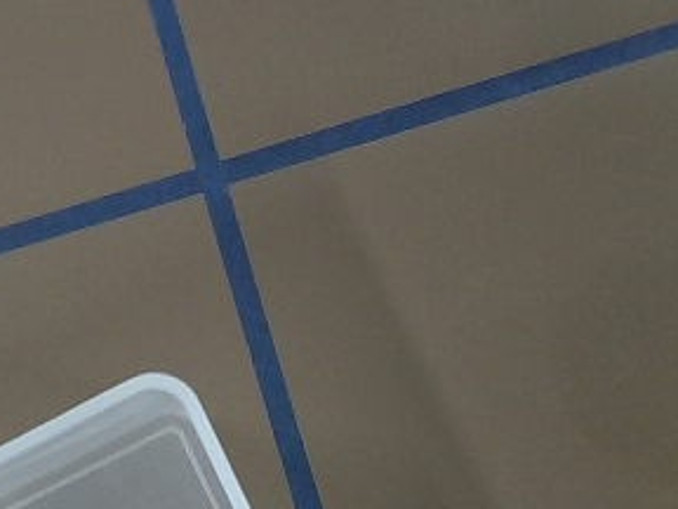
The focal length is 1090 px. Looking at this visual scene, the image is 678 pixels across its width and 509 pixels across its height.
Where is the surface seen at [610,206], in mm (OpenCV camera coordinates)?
(103, -18, 437)

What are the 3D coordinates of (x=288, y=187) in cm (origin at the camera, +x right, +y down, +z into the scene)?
(-2.0, -2.6, 42.8)

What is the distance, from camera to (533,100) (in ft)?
1.442

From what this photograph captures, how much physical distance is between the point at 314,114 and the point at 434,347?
102 mm

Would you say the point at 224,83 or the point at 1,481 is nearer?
the point at 1,481

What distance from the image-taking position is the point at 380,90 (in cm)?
43.6

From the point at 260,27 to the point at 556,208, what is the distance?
13.5 cm

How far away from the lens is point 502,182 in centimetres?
43.5

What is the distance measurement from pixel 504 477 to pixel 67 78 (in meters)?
0.228

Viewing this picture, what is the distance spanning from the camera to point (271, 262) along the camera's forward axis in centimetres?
42.4

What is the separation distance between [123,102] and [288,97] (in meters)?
0.065

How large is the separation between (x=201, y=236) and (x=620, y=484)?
18.3 centimetres

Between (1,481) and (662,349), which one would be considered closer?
(1,481)

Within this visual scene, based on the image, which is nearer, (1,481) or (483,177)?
(1,481)

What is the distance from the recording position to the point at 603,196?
437 millimetres

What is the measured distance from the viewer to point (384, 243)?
42.8cm

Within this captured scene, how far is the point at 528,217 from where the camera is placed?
1.423 ft

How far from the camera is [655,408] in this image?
0.428 meters

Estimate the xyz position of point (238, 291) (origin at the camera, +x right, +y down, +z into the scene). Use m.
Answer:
(-0.039, 0.014, 0.421)

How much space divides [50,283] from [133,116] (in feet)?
0.240

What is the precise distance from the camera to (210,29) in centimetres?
43.4
